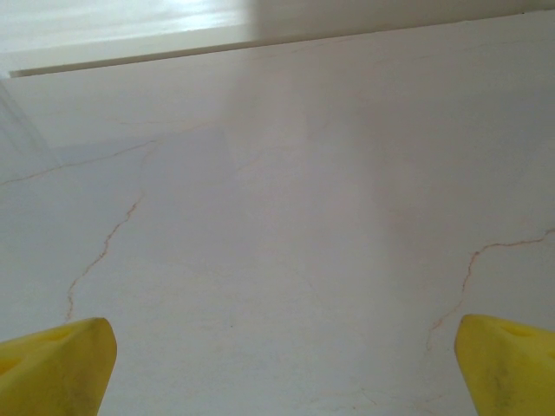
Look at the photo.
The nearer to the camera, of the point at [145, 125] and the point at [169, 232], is the point at [169, 232].
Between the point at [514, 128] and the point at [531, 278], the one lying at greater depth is the point at [514, 128].
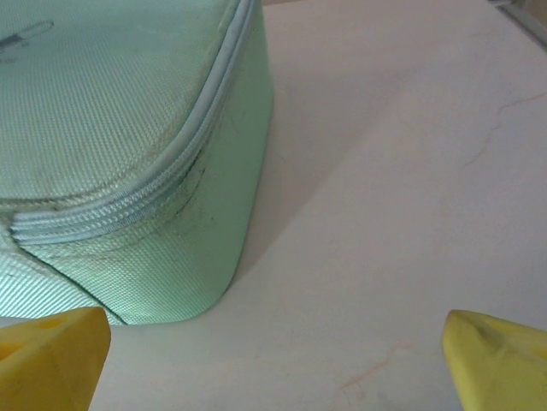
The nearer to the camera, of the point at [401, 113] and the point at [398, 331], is the point at [398, 331].
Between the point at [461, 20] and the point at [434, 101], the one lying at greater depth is the point at [461, 20].
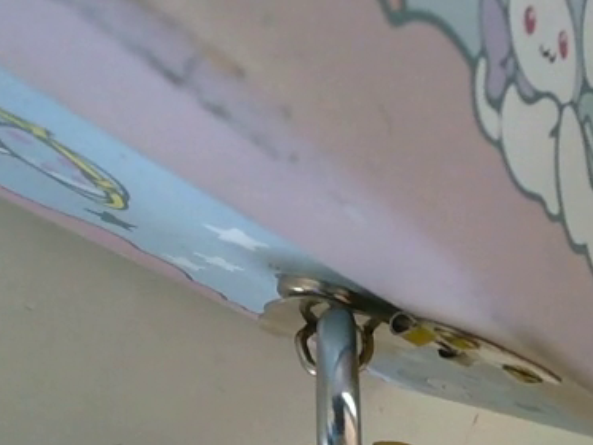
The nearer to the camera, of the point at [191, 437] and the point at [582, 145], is the point at [582, 145].
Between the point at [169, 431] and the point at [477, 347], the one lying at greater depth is the point at [169, 431].
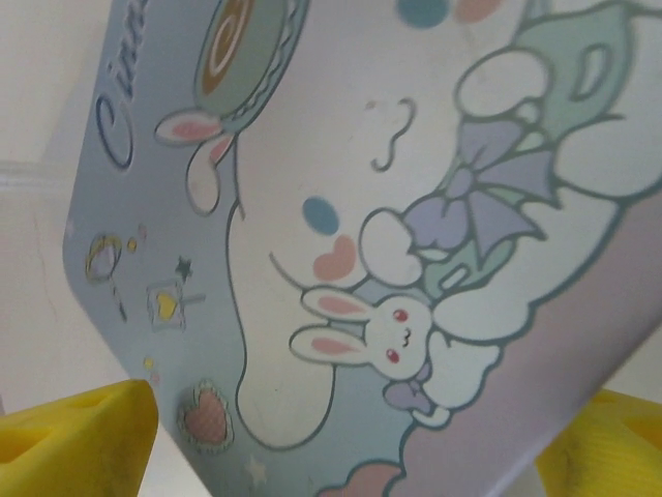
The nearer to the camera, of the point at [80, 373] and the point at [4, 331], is the point at [80, 373].
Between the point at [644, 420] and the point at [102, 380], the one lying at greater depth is the point at [102, 380].
